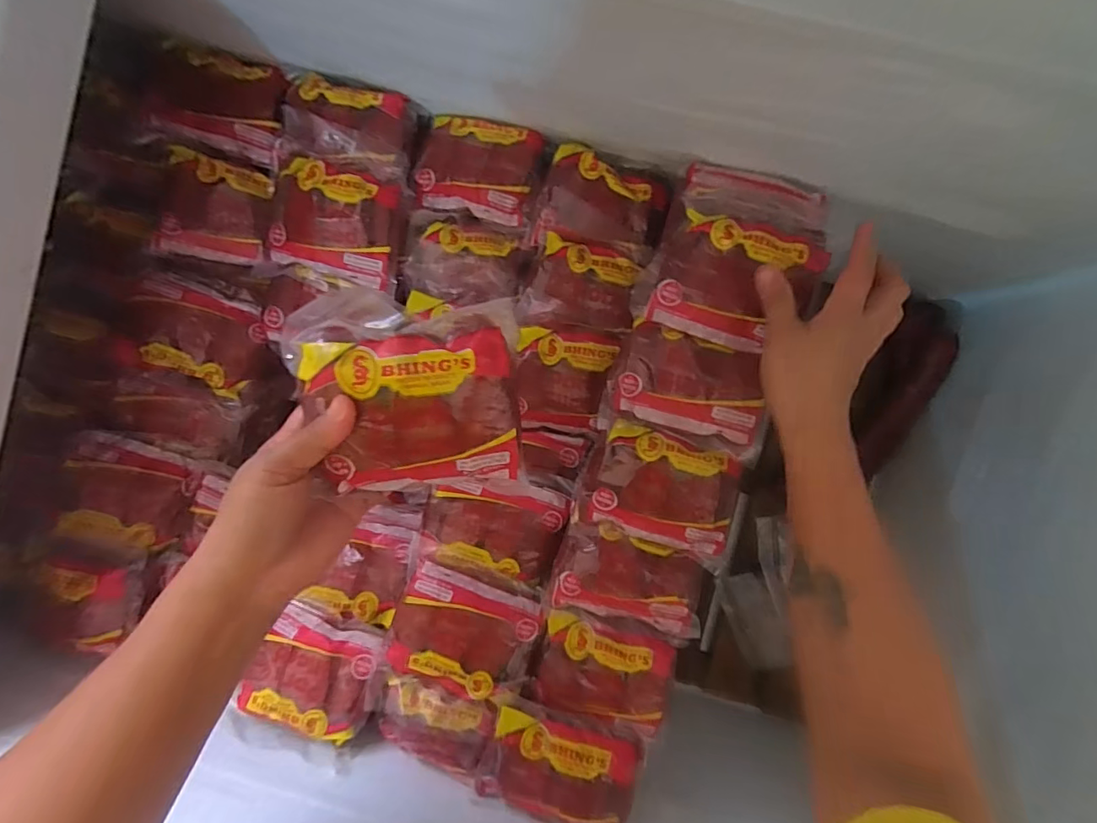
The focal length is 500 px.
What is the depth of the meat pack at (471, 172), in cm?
49.2
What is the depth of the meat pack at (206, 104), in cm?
49.7
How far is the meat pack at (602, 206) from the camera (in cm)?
49.2
